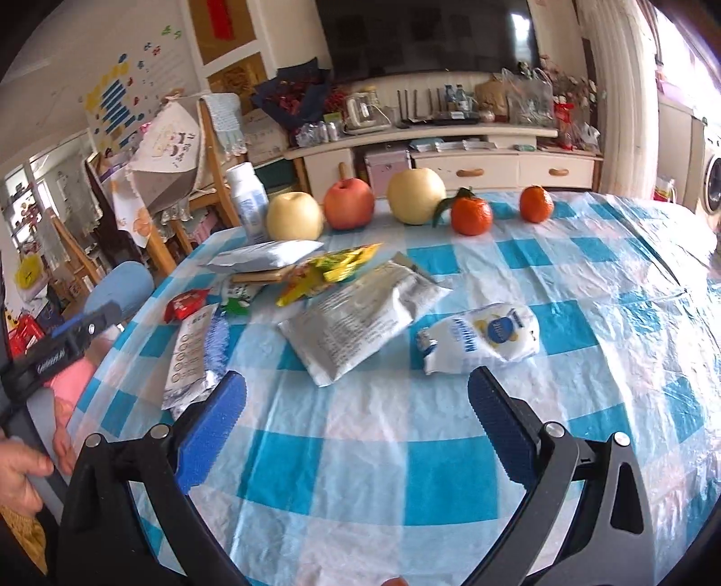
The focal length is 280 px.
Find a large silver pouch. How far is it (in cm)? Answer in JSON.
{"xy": [361, 320], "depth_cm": 22.0}
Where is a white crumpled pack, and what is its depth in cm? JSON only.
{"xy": [481, 337], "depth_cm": 18.2}
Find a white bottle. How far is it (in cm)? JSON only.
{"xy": [245, 200], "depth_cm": 35.1}
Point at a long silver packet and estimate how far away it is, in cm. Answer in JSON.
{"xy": [191, 355], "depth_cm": 22.0}
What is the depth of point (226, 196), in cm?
123.2
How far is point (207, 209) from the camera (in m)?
1.66
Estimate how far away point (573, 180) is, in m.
1.10
